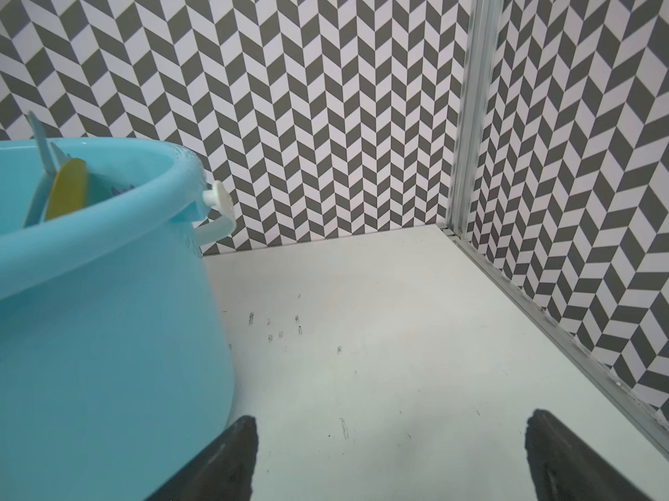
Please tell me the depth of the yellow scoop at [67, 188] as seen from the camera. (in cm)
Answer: 19.7 centimetres.
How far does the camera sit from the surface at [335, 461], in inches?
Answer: 8.0 inches.
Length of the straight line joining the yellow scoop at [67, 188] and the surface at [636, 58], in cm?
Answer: 44.9 centimetres.
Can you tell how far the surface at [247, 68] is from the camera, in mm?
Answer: 399 millimetres.
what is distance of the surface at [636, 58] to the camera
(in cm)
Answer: 21.9 centimetres.
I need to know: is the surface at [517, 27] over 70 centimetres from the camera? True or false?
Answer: False.
